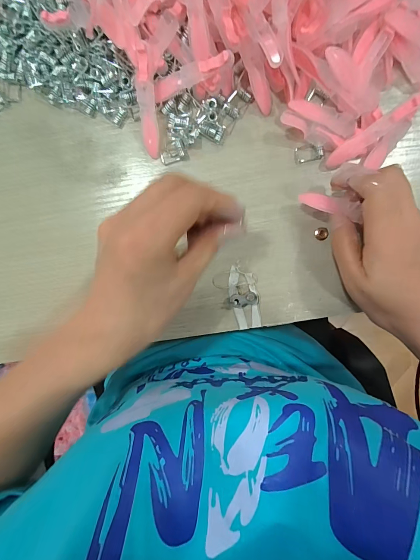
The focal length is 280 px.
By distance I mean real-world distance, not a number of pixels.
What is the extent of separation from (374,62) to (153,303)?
0.817 feet

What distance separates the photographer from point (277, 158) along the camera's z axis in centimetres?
24.8

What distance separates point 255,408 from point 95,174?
0.238 meters

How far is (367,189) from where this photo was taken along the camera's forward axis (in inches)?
7.59

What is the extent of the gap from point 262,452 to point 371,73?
0.282 metres

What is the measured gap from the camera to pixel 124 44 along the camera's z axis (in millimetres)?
216

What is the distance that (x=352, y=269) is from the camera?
0.202m

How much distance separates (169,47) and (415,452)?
0.316 meters

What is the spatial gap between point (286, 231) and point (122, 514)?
22.3 centimetres

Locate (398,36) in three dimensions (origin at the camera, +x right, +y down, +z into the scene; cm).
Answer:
(14.6, -18.9, 21.7)

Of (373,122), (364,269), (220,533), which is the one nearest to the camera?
(220,533)

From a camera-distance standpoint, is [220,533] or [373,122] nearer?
[220,533]

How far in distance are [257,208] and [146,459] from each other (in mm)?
204

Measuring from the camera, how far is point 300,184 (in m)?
0.248

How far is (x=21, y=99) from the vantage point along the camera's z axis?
25.8 cm

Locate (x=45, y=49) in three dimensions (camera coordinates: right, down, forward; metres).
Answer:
(-0.140, -0.197, 0.239)

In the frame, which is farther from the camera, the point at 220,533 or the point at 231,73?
the point at 231,73

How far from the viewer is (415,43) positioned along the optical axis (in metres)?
0.219

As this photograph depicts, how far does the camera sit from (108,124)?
255 mm

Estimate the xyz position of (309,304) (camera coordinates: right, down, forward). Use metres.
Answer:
(0.091, 0.023, 0.256)

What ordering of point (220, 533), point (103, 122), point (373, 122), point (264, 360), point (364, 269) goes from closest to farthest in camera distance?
point (220, 533) < point (364, 269) < point (373, 122) < point (103, 122) < point (264, 360)

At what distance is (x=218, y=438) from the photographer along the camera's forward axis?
154 millimetres

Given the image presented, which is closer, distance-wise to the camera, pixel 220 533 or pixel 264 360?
pixel 220 533
